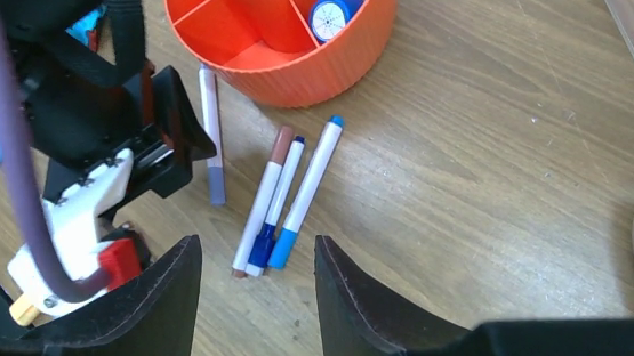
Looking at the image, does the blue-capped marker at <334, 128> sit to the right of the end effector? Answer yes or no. Yes
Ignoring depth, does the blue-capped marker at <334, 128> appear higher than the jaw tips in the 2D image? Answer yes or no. Yes
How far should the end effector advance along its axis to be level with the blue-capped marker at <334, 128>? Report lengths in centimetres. 16.8
